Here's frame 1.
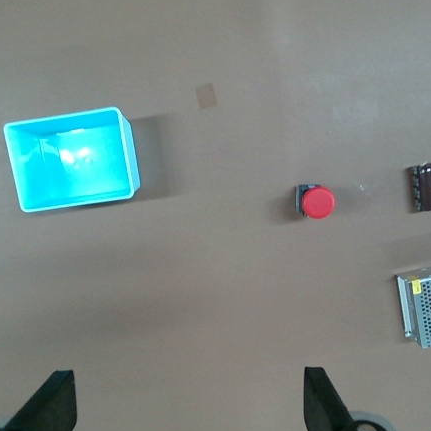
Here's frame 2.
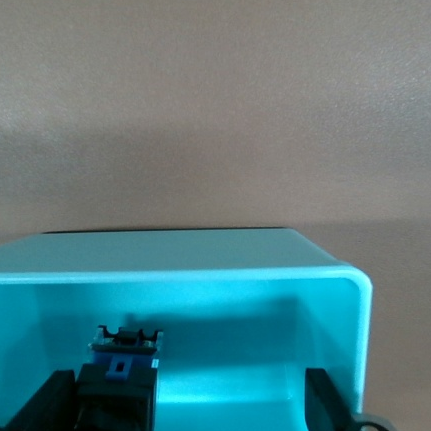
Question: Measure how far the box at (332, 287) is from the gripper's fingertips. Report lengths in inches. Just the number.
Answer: 2.8

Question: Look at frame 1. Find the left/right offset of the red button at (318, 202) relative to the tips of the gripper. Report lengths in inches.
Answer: 5.1 to the right

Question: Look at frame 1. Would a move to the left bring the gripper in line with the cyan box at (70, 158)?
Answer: Yep.

